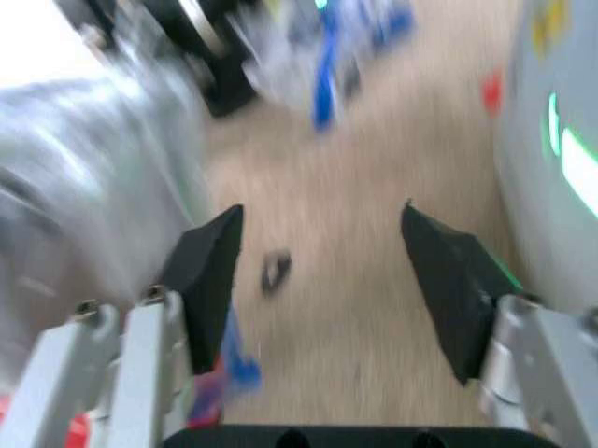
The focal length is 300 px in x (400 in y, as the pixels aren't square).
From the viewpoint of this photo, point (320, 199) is 58.7 cm away.
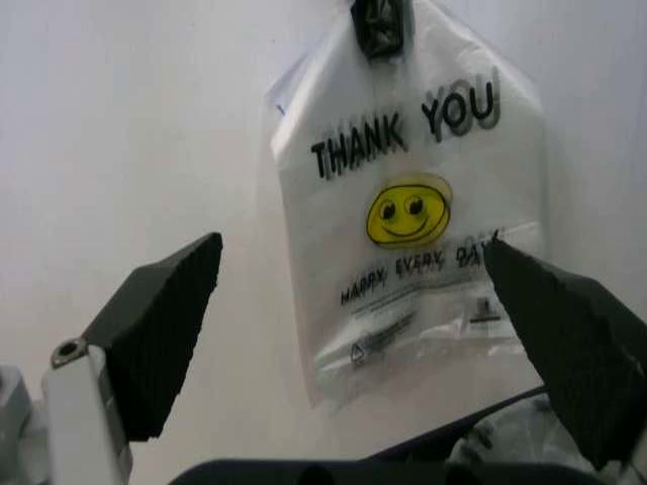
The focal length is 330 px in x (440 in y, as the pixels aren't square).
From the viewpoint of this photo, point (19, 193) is 38.0 cm away.
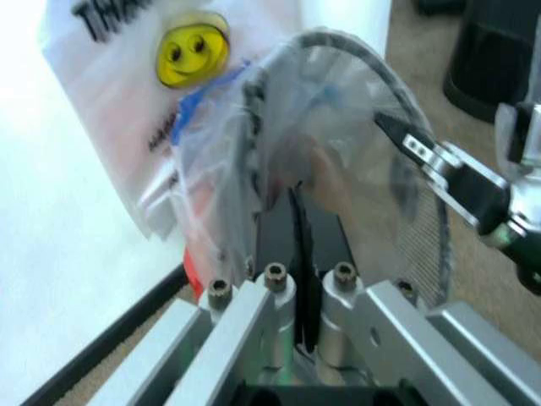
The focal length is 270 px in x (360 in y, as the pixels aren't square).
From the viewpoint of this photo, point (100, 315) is 53.2 cm away.
